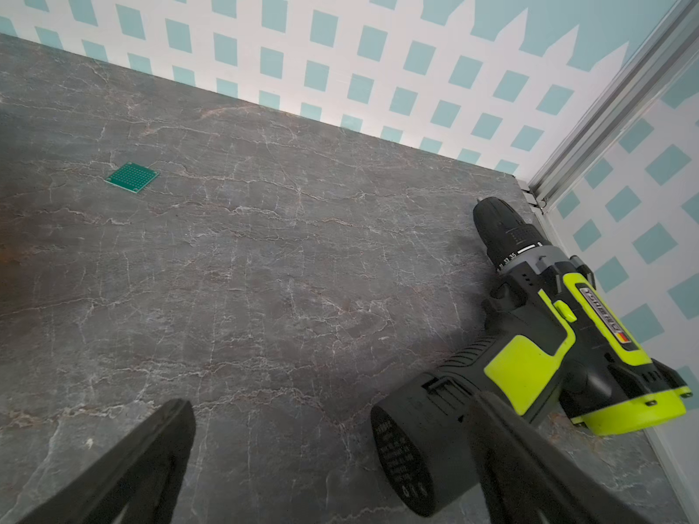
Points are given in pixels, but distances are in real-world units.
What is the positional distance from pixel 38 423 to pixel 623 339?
0.34 metres

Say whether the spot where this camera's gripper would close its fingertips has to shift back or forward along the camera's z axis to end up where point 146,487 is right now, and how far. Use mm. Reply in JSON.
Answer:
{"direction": "back", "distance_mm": 27}

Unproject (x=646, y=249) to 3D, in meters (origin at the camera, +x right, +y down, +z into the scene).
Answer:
(0.300, -0.012, 0.320)

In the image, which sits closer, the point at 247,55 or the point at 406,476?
the point at 406,476

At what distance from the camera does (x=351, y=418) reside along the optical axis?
17.9cm

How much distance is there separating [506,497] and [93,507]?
0.315ft

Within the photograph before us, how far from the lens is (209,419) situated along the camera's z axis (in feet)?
0.52

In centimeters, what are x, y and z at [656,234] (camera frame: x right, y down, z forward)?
(30.5, -2.6, 31.5)

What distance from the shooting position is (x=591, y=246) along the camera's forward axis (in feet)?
1.23

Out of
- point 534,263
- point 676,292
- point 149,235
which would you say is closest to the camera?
point 149,235

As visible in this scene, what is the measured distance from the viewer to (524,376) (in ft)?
0.56

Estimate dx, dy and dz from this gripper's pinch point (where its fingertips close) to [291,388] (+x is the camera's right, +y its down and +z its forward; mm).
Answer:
(-30, 24, 83)

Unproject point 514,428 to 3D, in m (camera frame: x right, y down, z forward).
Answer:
(0.042, 0.039, 0.079)

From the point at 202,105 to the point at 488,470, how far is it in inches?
16.32

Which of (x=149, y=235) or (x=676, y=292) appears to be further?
(x=676, y=292)

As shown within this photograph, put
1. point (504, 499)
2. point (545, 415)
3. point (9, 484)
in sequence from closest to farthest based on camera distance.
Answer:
point (504, 499), point (9, 484), point (545, 415)

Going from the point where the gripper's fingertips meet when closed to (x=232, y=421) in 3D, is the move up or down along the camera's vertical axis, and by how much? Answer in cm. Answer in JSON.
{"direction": "down", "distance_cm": 3.4}

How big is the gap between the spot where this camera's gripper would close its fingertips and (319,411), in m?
0.09

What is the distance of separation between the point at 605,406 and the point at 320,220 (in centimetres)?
23.4

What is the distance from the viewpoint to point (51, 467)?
0.13 metres

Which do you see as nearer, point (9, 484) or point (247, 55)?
point (9, 484)

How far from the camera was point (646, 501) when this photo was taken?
0.20m

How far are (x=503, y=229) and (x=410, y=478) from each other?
0.21 metres

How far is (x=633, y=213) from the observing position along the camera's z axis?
0.34 metres

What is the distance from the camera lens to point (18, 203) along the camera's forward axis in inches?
7.98

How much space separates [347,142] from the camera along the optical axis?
380mm

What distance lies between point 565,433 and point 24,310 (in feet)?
1.16
